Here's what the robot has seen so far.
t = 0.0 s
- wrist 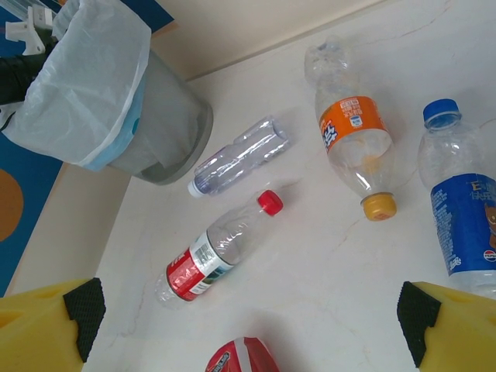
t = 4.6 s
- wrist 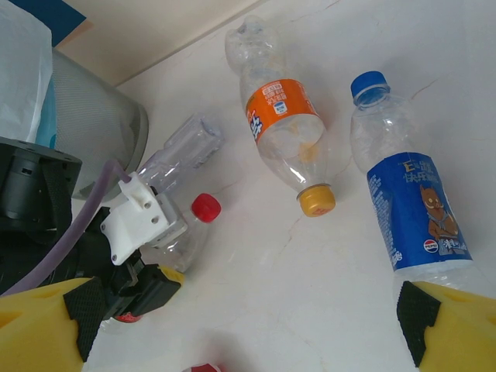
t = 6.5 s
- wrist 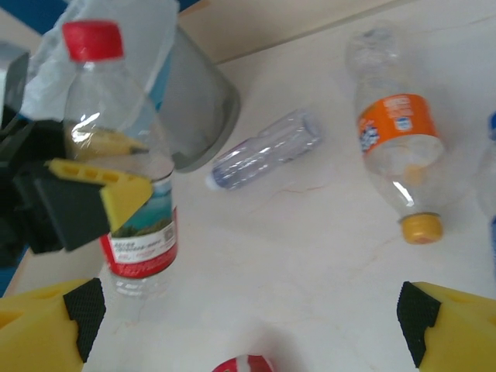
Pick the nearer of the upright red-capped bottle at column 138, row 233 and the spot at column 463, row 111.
the upright red-capped bottle at column 138, row 233
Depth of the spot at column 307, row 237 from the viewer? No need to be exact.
36 cm
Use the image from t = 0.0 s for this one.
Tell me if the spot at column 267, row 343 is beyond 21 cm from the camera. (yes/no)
yes
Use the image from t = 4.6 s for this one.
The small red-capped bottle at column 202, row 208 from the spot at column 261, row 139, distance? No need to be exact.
11 cm
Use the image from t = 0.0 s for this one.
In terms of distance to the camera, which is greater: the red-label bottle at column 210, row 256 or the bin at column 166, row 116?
the bin
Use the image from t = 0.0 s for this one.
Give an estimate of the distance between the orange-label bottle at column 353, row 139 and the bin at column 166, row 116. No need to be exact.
32 cm
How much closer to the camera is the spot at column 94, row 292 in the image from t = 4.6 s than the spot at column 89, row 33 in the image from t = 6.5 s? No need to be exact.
7 cm
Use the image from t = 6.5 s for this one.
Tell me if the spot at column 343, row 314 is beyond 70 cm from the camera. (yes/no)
no
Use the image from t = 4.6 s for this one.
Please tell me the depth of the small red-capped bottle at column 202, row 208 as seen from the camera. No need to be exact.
34 cm
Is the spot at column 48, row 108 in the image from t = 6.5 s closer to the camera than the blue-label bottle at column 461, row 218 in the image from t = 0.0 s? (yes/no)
no
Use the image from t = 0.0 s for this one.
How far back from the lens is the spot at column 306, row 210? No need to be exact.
40 cm
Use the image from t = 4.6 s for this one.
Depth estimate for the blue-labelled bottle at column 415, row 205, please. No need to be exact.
20 cm
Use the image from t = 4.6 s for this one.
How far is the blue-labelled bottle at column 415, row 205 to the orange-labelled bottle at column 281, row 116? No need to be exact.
14 cm
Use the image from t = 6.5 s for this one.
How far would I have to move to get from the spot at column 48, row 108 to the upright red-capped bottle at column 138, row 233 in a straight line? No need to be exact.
28 cm
